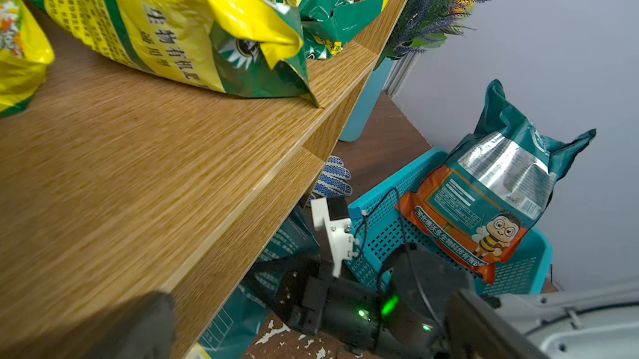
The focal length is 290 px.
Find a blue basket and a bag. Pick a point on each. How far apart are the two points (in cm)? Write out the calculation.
Blue basket: at (519, 274), depth ≈ 48.6 cm
Bag: at (482, 199), depth ≈ 44.4 cm
Gap in the image plane ≈ 15.4 cm
Depth gap = 48.6 − 44.4 = 4.2 cm
Straight-line distance = √(gap in the image plane² + depth gap²) = √(15.4² + 4.2²) = 16.0 cm
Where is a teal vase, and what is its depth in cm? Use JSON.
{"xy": [359, 125], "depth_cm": 67.6}
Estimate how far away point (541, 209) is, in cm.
42.7
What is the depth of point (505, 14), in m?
0.702
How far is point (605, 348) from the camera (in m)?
0.200
